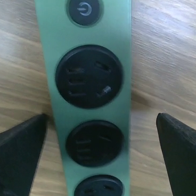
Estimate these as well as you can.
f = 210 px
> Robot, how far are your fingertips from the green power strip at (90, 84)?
About 43 mm.
